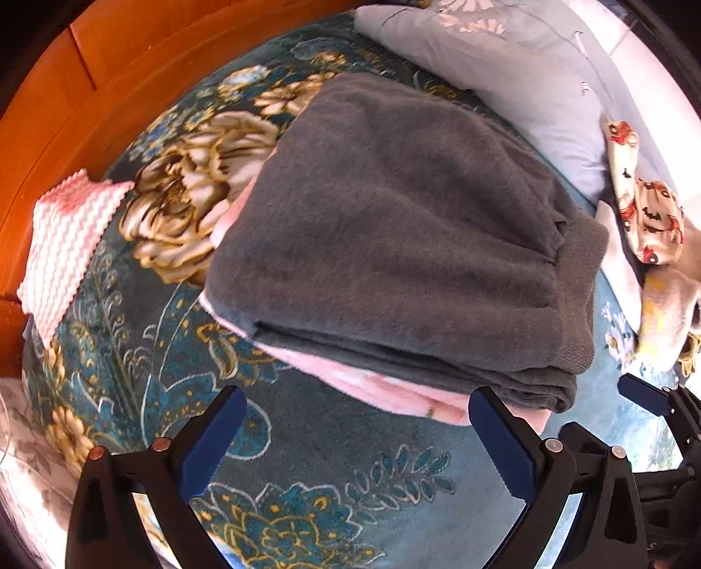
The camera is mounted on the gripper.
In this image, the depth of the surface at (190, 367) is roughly 8.2 in.
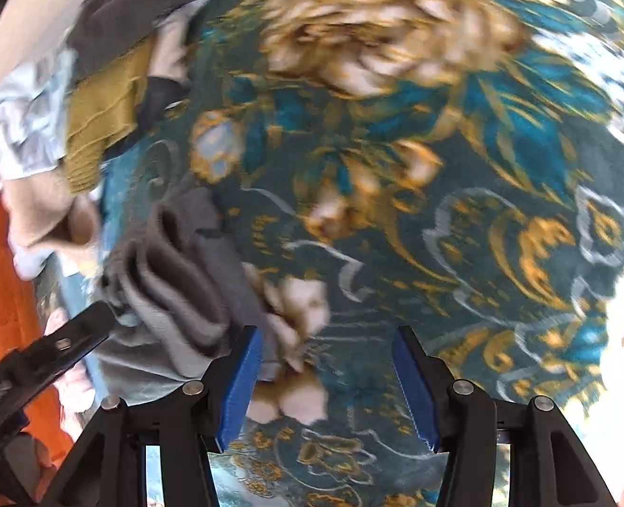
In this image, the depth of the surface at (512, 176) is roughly 5.5 in.
